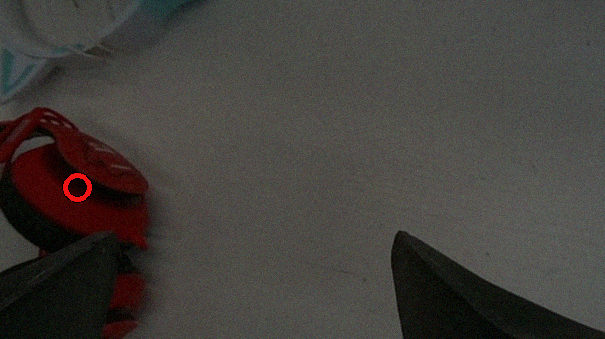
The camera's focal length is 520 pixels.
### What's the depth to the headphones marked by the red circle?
Close to 288mm.

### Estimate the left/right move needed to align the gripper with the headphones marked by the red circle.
Roughly 105mm left for the headphones marked by the red circle.

